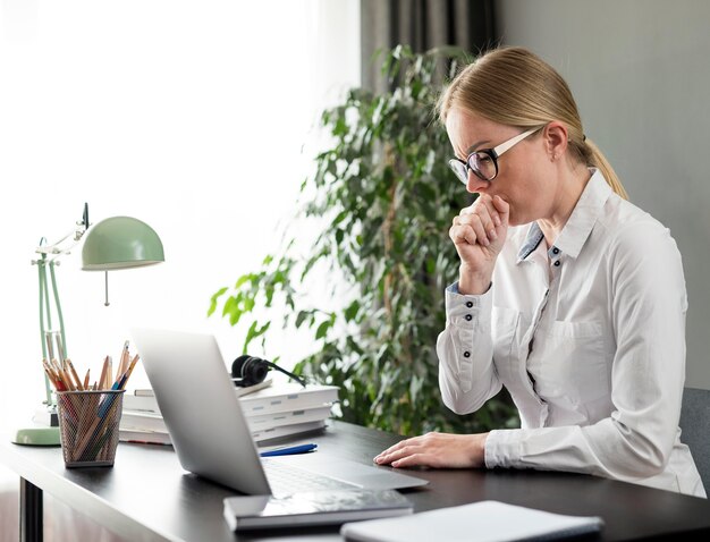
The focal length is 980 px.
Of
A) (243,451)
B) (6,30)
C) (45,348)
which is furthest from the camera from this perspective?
(6,30)

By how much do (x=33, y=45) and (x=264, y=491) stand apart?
74.4 inches

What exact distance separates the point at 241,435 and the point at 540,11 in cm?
229

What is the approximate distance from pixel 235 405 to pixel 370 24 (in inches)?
91.6

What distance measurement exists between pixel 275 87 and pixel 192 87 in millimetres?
277

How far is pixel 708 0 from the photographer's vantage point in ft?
7.95

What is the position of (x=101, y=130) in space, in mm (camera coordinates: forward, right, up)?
(2764, -715, 395)

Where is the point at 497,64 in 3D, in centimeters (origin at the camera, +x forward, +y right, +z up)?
(167, 24, 35)

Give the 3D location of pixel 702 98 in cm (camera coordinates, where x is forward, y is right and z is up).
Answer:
(246, 87, 43)

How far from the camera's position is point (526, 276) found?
1.78 metres

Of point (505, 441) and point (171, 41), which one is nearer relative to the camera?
point (505, 441)

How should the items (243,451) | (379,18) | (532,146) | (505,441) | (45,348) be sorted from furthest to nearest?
(379,18) > (45,348) > (532,146) > (505,441) > (243,451)

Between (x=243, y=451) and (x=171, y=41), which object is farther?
(x=171, y=41)

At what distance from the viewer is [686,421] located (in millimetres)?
1676

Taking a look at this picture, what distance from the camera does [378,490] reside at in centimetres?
116

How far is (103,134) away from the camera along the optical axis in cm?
277

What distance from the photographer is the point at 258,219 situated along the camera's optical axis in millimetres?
3004

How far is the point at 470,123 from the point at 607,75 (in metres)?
1.27

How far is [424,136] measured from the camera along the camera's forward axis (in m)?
2.81

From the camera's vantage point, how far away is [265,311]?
3064 mm

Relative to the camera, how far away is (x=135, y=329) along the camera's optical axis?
142 centimetres

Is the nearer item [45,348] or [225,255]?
[45,348]

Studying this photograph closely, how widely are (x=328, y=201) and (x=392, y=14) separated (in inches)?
32.3
